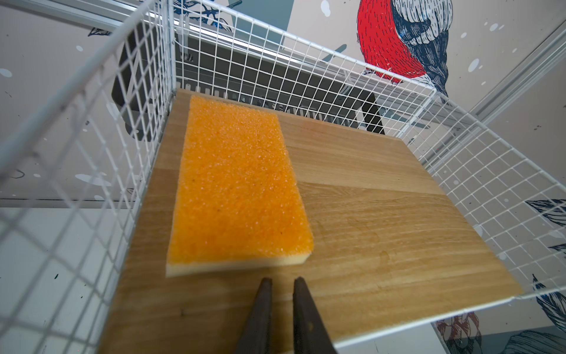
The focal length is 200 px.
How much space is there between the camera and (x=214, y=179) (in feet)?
0.355

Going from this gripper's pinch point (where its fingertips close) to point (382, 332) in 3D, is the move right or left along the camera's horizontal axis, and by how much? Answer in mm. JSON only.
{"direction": "right", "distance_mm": 56}

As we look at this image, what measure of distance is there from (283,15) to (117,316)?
39.4 cm

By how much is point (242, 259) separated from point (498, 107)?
0.747 metres

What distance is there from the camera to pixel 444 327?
60.8 centimetres

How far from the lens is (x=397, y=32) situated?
38.2cm

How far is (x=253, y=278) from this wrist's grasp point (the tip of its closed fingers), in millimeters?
15

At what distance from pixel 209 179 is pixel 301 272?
0.070 meters

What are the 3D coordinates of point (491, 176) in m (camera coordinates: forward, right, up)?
(0.525, 0.554, -0.010)

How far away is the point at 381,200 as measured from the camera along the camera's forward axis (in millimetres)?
181

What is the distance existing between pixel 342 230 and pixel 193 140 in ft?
0.376

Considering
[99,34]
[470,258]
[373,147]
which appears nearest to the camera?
[470,258]

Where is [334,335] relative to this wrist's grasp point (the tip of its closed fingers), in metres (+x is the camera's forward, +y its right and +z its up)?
(0.004, 0.027, -0.024)

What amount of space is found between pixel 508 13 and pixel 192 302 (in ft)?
2.186

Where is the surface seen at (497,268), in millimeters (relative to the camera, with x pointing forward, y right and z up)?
(175, 190, -79)

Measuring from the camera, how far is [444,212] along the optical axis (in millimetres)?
204

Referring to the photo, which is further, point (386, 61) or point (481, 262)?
point (386, 61)

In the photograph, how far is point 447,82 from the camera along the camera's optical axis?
1.574 ft

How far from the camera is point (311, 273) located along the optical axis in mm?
114

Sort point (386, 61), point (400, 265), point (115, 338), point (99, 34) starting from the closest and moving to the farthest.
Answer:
point (115, 338), point (400, 265), point (99, 34), point (386, 61)

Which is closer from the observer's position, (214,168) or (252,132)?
(214,168)

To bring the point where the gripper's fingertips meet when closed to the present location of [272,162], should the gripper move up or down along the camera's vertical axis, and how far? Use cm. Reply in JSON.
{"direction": "up", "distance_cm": 5.7}

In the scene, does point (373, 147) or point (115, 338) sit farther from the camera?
point (373, 147)

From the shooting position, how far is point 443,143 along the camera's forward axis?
2.026 feet

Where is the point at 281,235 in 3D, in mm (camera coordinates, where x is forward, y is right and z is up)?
(101, 0, -30)

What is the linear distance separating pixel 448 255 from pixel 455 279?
0.060 ft

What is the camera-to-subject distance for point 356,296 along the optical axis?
0.115 meters
